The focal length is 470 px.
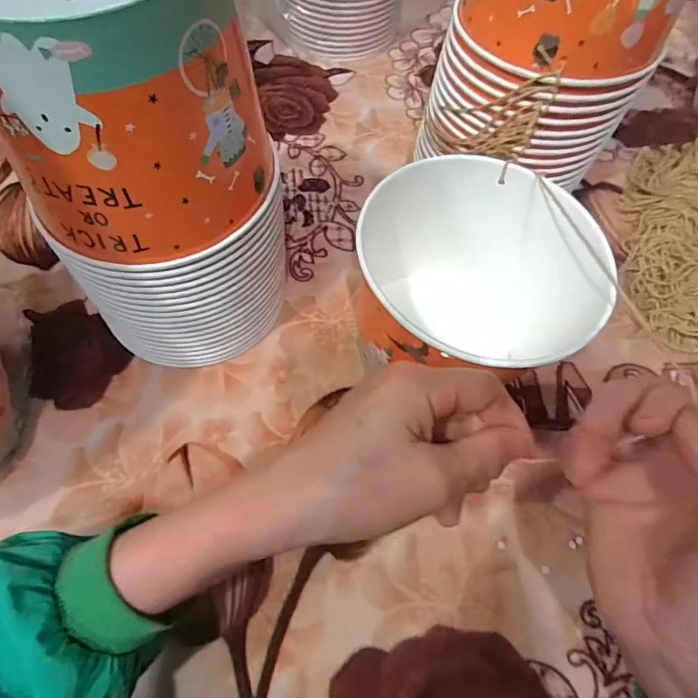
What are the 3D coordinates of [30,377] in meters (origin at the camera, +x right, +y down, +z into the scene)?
(-0.266, 0.023, 0.372)

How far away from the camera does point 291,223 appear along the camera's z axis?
0.474 meters

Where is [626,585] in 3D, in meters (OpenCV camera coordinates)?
(0.128, 0.109, 0.242)

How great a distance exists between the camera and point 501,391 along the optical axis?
0.779 feet

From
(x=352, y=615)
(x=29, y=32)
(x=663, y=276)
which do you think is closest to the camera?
(x=29, y=32)

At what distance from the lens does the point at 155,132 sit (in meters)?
0.202

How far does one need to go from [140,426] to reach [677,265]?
48.6 cm

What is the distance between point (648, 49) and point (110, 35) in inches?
13.86

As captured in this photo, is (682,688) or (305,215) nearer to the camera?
(682,688)

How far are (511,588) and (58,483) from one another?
0.333 metres

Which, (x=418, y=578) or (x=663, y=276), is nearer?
(x=418, y=578)

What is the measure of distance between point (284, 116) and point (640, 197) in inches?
15.60

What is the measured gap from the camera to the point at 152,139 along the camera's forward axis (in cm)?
20.4

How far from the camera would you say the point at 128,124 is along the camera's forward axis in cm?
19.4

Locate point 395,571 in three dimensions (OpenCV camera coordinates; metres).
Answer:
(0.030, 0.154, 0.345)

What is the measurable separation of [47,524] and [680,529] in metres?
0.385

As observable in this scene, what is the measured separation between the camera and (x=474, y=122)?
1.277 ft

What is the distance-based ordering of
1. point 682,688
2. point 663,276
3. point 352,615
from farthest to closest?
point 663,276 → point 352,615 → point 682,688

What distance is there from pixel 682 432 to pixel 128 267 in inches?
11.43

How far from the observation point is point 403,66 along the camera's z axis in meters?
0.603

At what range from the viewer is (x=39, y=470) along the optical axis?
343 millimetres

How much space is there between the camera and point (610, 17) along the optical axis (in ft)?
0.989

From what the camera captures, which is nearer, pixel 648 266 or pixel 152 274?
pixel 152 274
